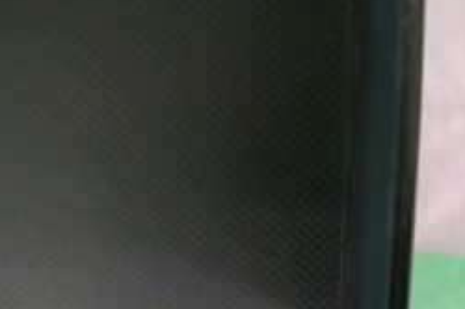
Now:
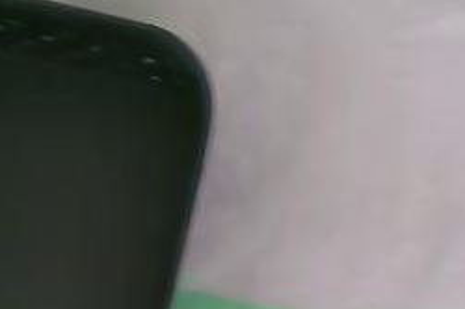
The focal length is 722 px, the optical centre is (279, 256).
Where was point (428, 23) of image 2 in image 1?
out of view
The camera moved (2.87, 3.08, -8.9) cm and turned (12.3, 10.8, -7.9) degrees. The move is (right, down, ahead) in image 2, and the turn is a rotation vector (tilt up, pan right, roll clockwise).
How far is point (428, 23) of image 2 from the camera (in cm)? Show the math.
In image 1: out of view, so can't triangulate
Depth by eye ≈ 29.2 cm
